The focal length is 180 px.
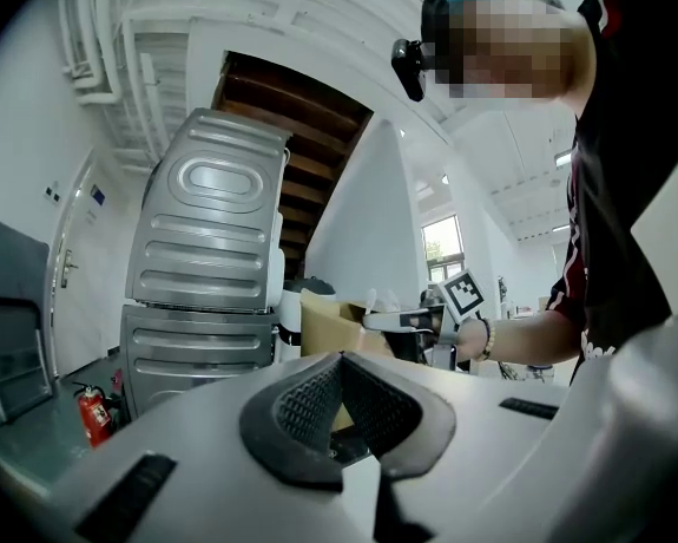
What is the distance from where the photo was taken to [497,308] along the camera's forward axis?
125.0 centimetres

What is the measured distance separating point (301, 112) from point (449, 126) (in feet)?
4.725

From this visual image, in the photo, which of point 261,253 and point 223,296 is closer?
point 223,296

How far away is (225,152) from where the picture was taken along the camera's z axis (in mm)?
559

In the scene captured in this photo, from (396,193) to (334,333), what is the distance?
1.086 m

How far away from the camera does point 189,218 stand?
477mm

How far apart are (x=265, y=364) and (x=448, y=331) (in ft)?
1.889

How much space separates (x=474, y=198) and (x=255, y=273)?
196.3 centimetres

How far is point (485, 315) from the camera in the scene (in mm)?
1317

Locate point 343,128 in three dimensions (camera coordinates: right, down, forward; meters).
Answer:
(0.048, -1.308, 1.361)

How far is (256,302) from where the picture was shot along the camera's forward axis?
22.63 inches

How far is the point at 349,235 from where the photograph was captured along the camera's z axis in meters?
1.687

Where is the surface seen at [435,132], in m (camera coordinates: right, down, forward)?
(0.907, -1.282, 1.285)

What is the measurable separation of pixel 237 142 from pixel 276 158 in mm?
184

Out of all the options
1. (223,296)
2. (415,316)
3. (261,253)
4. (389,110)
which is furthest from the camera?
(389,110)

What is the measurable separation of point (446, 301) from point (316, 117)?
5.674ft

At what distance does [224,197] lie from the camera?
1.805ft

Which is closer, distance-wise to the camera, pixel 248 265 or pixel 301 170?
pixel 248 265

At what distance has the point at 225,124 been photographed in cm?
56.0

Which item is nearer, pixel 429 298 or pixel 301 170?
pixel 429 298

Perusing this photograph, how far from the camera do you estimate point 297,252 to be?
2.338m

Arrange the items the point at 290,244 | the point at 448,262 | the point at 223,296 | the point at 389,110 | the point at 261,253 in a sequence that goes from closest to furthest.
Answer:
the point at 223,296, the point at 261,253, the point at 389,110, the point at 290,244, the point at 448,262

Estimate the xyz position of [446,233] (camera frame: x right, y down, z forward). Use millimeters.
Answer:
(2634, -928, 3956)
